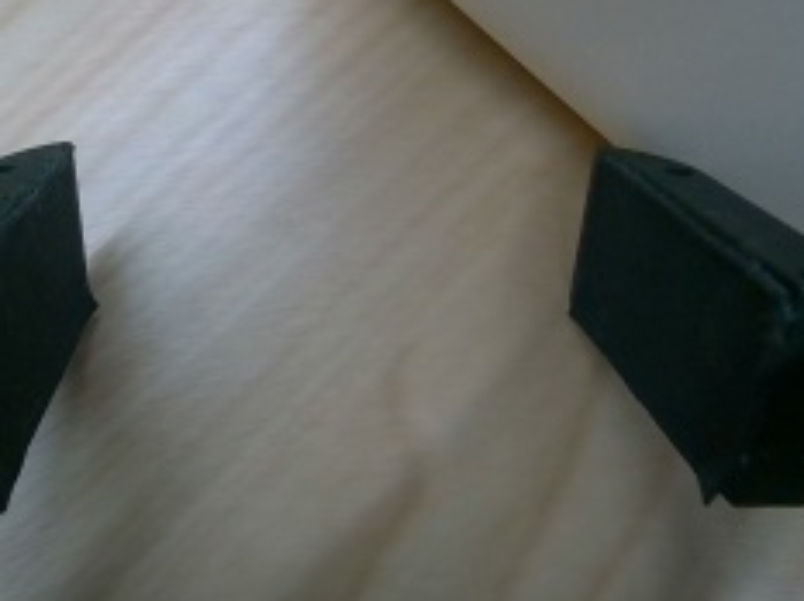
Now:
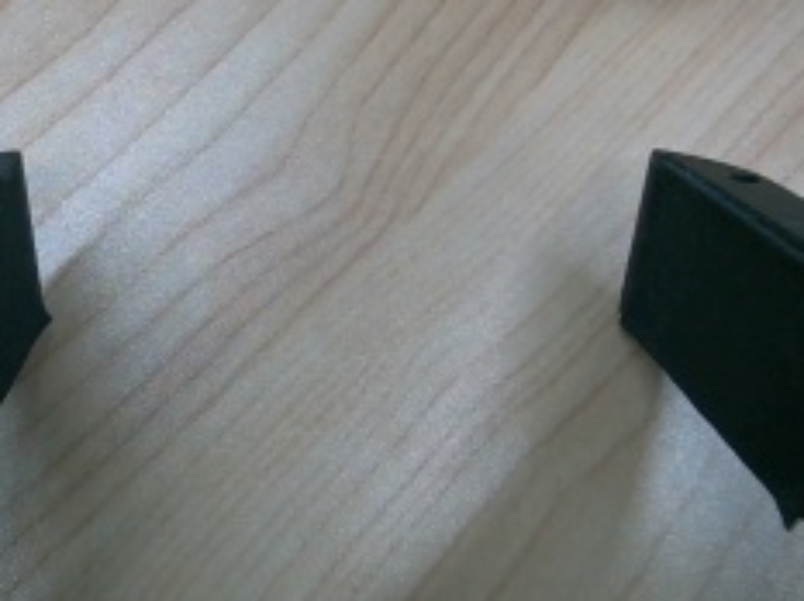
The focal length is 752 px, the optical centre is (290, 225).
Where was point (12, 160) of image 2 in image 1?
on the gripper
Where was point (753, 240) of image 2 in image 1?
on the gripper
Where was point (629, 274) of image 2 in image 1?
on the gripper
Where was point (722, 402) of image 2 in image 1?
on the gripper
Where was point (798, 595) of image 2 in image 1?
out of view
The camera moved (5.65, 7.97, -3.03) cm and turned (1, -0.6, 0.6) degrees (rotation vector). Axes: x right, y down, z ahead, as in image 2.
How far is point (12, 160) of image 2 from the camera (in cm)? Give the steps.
Same point in image 1: it moves with the camera, so can't triangulate
Depth by eye ≈ 8.8 cm
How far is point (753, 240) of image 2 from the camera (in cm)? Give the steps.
Same point in image 1: it moves with the camera, so can't triangulate
Depth by eye ≈ 7.2 cm
